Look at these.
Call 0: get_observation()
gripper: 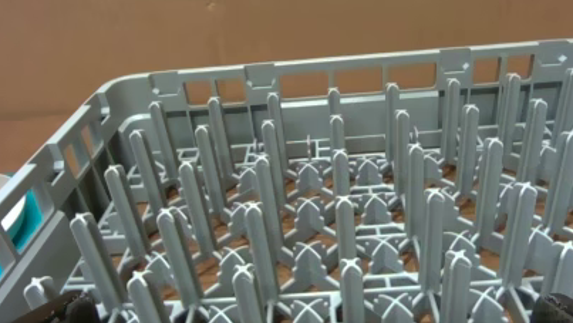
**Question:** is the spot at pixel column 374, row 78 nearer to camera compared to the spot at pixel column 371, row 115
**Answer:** No

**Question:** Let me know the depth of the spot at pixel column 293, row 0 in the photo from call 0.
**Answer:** About 56.8cm

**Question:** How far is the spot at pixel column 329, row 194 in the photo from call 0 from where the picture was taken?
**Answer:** About 41.9cm

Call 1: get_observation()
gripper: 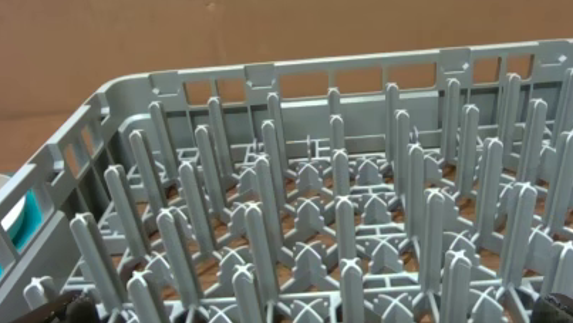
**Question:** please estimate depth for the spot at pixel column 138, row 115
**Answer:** About 47.8cm

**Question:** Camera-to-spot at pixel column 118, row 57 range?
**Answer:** About 62.5cm

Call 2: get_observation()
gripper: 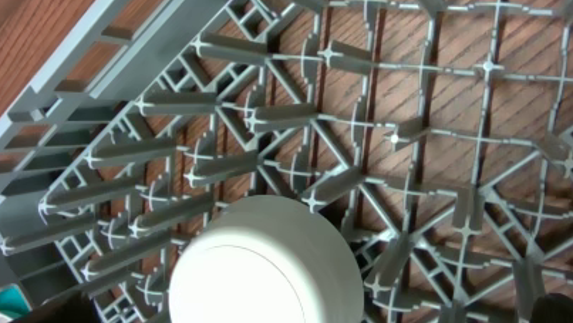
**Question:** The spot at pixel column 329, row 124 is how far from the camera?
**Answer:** About 31.4cm

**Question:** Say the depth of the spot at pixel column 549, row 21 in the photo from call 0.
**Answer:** About 55.8cm

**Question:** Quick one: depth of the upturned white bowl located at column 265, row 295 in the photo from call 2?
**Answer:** About 24.9cm

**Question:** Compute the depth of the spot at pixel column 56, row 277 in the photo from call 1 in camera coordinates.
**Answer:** About 33.9cm

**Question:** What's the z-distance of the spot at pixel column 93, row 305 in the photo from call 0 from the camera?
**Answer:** About 9.9cm

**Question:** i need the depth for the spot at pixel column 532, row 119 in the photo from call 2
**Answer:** About 26.2cm

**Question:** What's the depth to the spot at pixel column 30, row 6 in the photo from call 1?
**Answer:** About 59.5cm

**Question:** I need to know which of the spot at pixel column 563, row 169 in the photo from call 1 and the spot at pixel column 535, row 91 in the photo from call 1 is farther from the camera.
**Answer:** The spot at pixel column 535, row 91 in the photo from call 1

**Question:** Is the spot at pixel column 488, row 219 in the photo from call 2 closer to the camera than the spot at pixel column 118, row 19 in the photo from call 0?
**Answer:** Yes

